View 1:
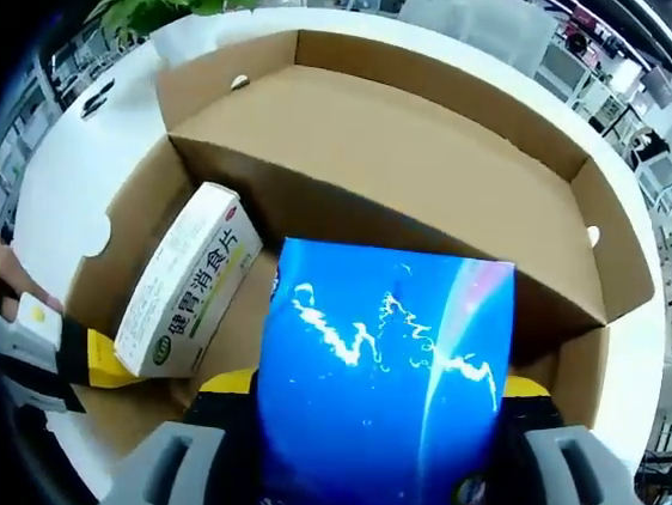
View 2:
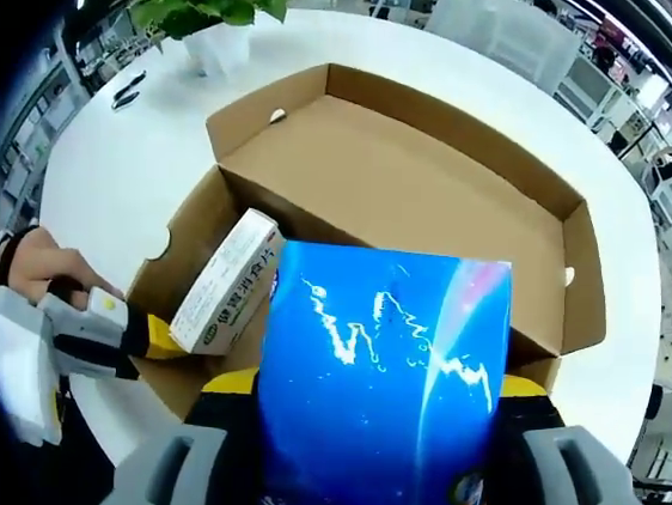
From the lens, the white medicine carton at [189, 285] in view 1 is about 12.0 centimeters away.
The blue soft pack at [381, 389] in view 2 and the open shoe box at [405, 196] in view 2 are 13.4 centimeters apart.
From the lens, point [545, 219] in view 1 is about 11.3 centimeters away.
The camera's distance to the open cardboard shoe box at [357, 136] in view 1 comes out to 12.4 centimeters.
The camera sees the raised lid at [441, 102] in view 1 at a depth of 17.2 centimeters.
